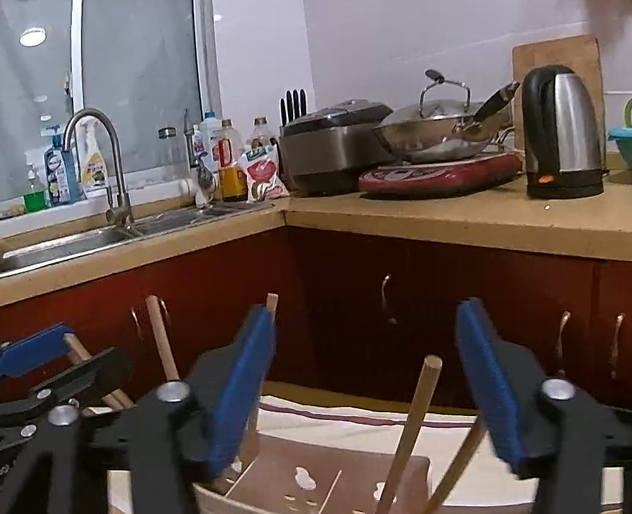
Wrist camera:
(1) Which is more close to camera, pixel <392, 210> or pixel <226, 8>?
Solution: pixel <392, 210>
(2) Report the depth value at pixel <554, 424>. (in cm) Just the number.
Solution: 7.0
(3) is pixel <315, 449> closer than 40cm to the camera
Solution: Yep.
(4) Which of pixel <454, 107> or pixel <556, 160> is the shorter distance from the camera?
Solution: pixel <556, 160>
